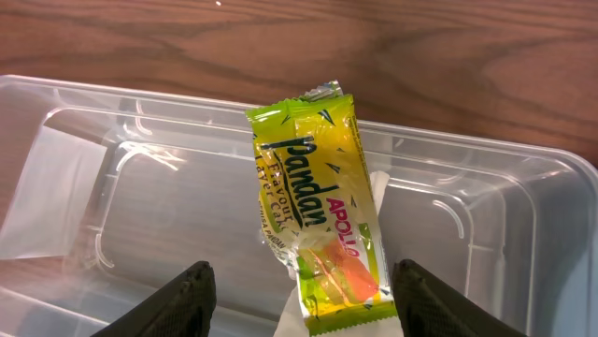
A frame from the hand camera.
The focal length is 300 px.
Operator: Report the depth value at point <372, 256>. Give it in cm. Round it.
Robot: Approximately 15 cm.
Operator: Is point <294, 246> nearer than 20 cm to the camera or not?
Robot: Yep
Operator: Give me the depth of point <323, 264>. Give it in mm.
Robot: It's roughly 160 mm from the lens.
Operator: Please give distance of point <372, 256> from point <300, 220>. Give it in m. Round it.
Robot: Close to 0.04 m.
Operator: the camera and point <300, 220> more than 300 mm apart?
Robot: Nope
